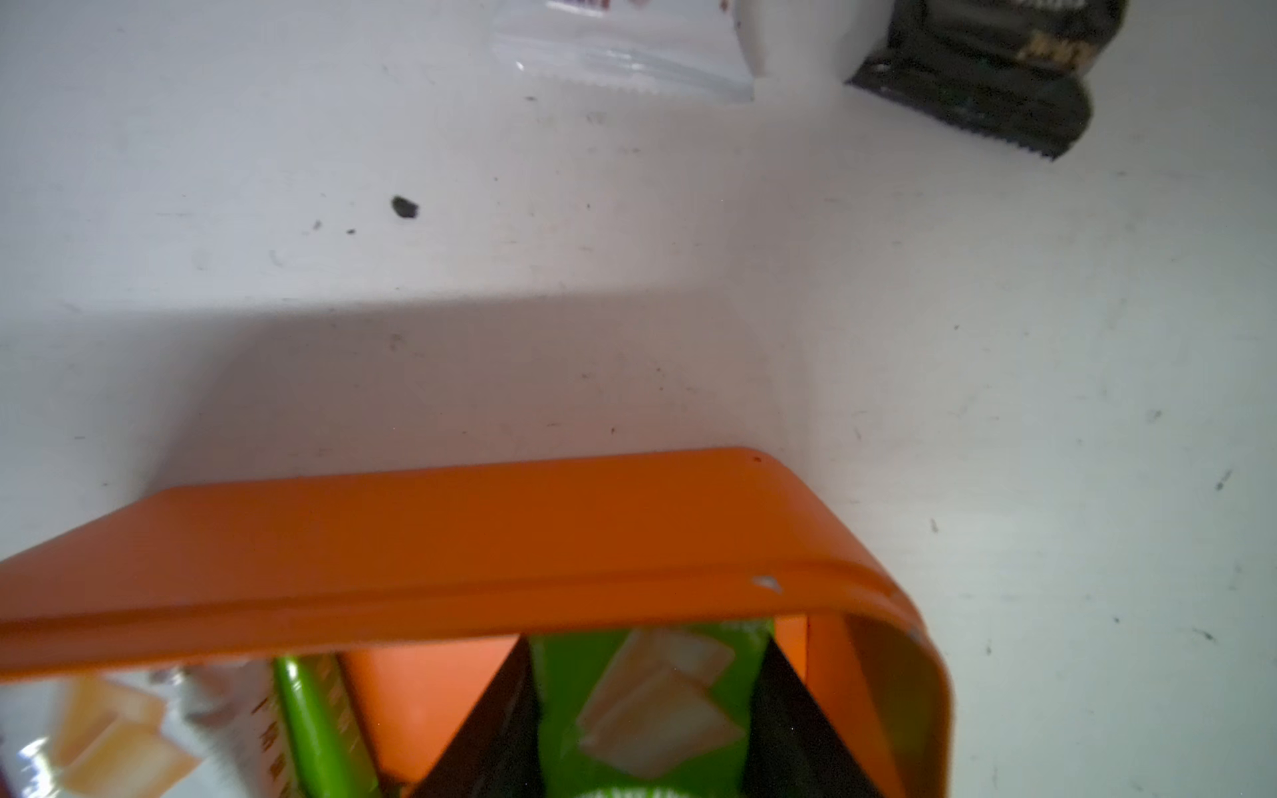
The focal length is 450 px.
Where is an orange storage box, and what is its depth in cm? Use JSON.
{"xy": [316, 563], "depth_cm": 7.5}
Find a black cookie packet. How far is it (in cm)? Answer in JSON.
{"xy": [982, 62], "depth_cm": 9.5}
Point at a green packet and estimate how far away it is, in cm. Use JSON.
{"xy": [645, 693], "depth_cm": 6.8}
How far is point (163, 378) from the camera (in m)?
0.11
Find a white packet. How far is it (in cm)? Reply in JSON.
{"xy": [645, 45], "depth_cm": 9.8}
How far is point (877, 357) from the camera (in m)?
0.12
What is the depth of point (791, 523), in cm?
8.1
